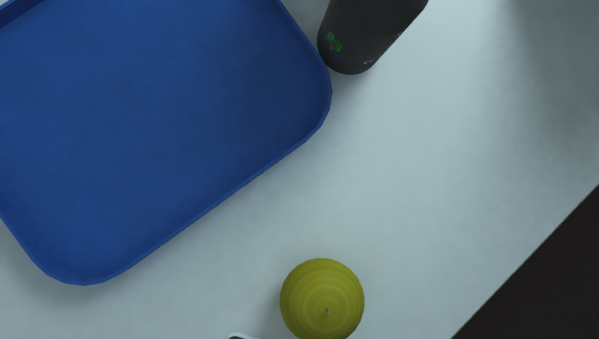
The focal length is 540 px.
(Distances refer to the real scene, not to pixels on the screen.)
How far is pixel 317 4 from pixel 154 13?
0.14 metres

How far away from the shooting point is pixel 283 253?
1.544 ft

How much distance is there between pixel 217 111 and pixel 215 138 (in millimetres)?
24

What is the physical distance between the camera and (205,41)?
471 mm

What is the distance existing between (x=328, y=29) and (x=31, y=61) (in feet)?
0.84

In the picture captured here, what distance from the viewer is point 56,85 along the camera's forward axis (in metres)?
0.46

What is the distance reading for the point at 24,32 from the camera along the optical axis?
1.505 ft

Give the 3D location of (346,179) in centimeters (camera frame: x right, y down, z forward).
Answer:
(4.2, 0.9, 47.9)

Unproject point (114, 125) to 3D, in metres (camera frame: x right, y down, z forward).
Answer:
(-0.159, -0.038, 0.461)

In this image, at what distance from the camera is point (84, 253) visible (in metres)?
0.45

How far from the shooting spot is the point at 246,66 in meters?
0.47

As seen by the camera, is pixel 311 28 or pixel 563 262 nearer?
pixel 311 28

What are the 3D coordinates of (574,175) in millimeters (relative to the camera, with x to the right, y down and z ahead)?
(255, 6, 497)

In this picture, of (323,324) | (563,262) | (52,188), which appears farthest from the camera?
(563,262)

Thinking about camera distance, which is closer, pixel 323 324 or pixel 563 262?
pixel 323 324

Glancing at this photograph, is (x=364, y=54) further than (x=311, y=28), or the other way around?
(x=311, y=28)

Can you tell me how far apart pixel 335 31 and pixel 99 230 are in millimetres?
256

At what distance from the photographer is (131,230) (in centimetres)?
45.8

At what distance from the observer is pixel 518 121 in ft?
1.62

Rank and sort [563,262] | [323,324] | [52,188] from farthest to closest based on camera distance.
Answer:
[563,262], [52,188], [323,324]

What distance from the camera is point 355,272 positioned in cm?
47.5

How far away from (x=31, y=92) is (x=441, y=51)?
36.3 cm

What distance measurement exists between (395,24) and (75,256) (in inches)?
12.61
